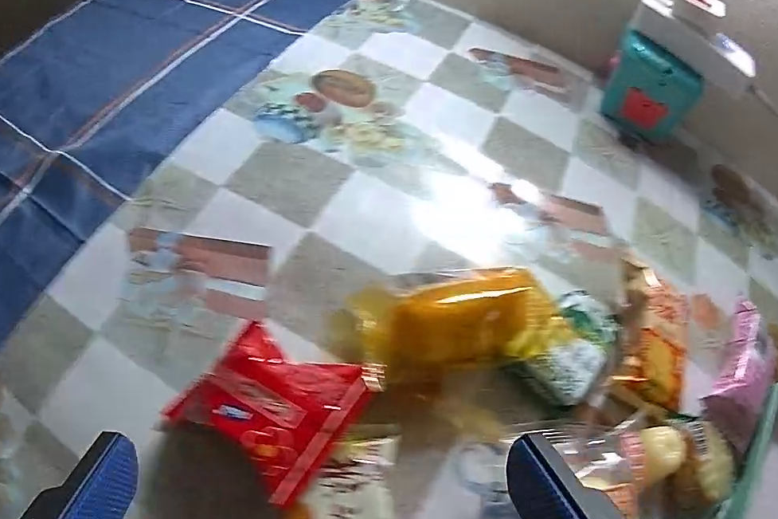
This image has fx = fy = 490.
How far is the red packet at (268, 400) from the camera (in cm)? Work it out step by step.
Physical span ≈ 6.5 cm
Edges: (218, 361), (333, 450)
Span in pixels = √((333 - 218)² + (450 - 361)²) = 145 px
Distance = focal length · physical span / span in pixels = 490 · 6.5 / 145 = 22.0 cm
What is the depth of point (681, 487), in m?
0.209
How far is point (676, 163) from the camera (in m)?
0.352
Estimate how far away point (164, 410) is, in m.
0.243
